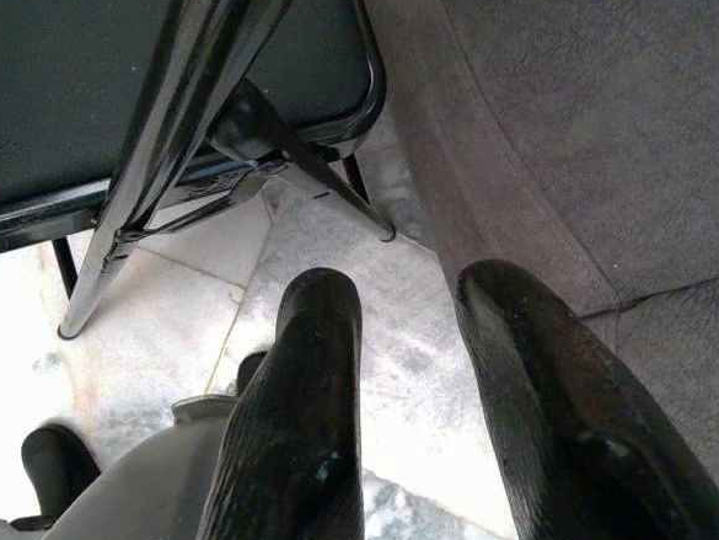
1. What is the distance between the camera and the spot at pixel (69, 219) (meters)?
0.262 metres
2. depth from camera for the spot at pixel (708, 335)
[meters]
0.259 metres
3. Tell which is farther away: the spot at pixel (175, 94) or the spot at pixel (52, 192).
The spot at pixel (52, 192)
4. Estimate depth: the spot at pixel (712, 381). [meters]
0.259 metres
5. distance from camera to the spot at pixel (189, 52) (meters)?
0.116 metres
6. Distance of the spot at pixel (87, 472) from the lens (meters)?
0.592 metres
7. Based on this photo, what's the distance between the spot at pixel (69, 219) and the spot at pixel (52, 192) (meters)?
0.018 metres
